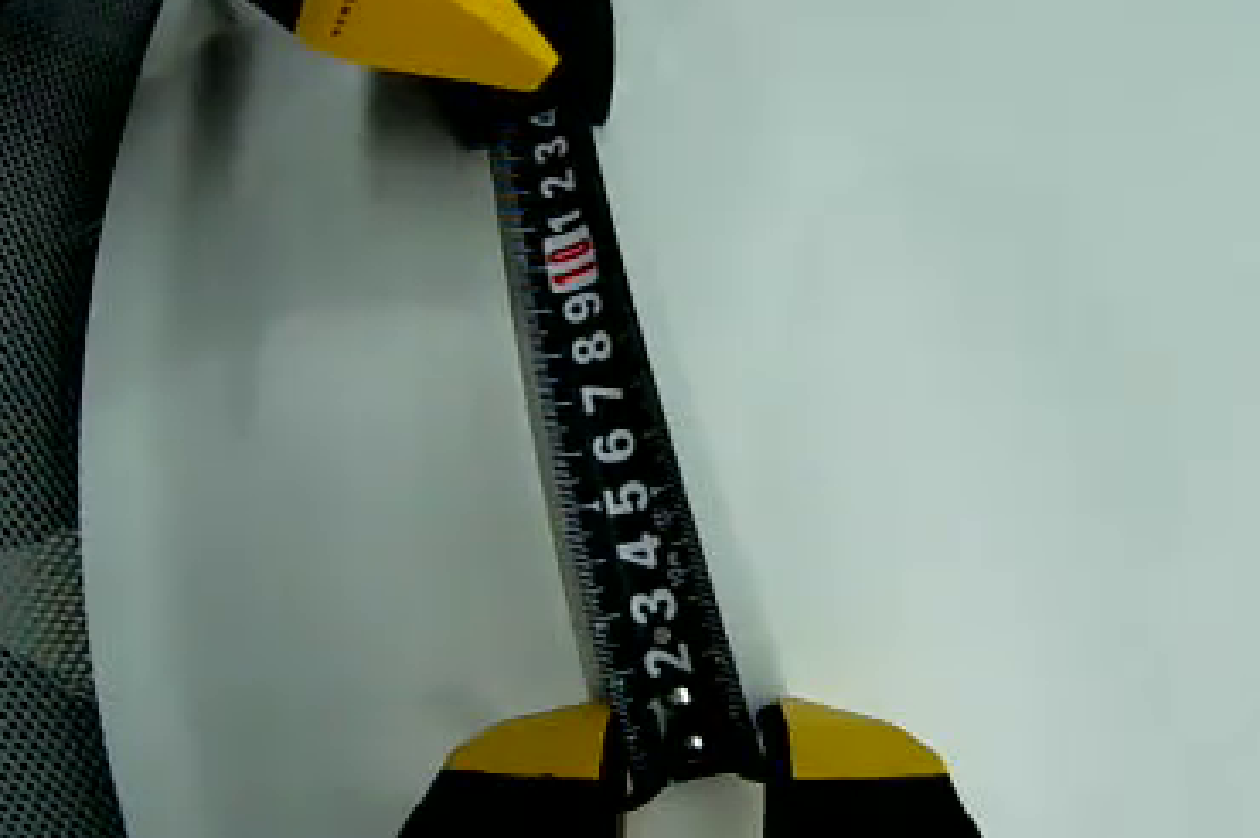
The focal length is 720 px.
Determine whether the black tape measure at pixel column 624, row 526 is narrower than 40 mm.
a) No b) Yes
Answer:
b)
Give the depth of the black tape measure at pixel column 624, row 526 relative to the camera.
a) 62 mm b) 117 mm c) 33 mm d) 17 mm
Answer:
b)
